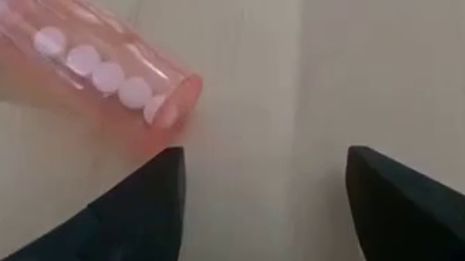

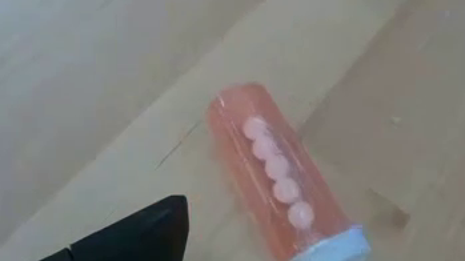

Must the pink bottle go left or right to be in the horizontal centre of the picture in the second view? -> left
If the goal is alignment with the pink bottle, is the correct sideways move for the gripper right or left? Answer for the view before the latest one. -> left
